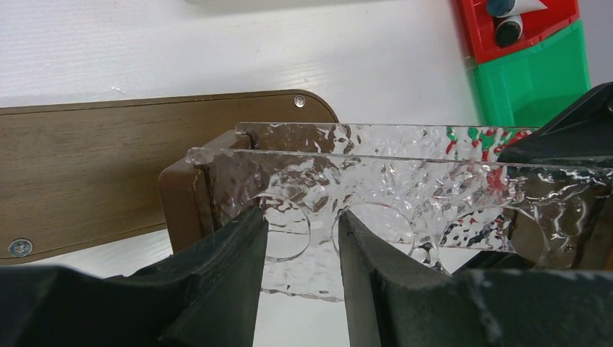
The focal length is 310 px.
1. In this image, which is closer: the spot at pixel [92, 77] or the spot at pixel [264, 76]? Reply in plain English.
The spot at pixel [92, 77] is closer.
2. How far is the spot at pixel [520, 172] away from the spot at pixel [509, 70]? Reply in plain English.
Straight line: 50.0 cm.
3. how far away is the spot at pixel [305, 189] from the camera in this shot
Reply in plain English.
Roughly 13.7 cm from the viewpoint.
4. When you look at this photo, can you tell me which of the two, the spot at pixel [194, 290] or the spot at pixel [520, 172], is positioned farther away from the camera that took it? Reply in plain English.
It's the spot at pixel [520, 172].
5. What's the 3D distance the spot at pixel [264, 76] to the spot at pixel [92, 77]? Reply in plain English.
approx 14.2 cm
